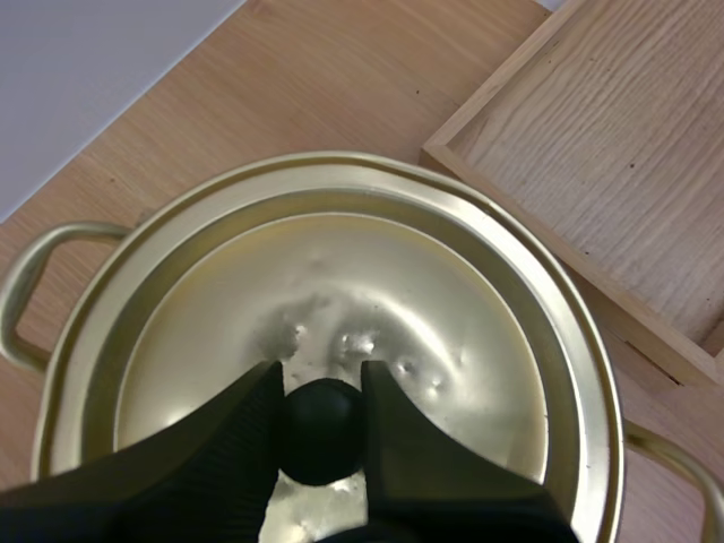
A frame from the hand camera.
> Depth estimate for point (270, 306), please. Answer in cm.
Estimated at 14.4 cm.
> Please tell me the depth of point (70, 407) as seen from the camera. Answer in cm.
The camera is 13.5 cm from point (70, 407).
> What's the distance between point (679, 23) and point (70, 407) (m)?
0.325 m
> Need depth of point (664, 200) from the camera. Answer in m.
I'd say 0.210 m.
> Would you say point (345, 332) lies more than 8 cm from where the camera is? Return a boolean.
true
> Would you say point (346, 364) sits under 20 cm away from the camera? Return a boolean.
true
